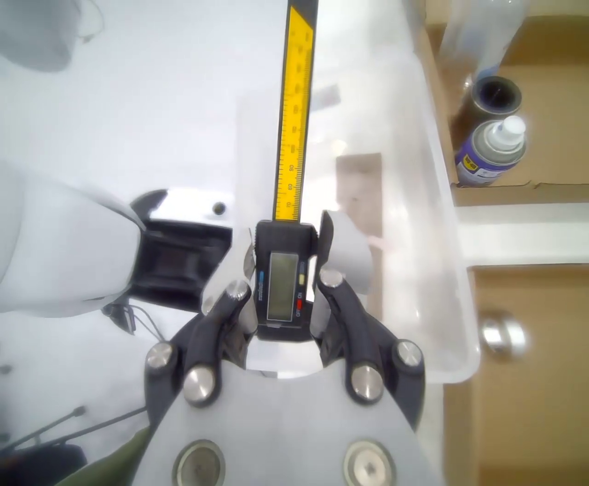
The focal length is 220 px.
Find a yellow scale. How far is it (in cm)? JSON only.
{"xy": [299, 36], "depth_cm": 10.4}
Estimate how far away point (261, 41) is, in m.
1.307
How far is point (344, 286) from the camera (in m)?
0.085
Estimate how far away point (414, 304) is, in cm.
24.2
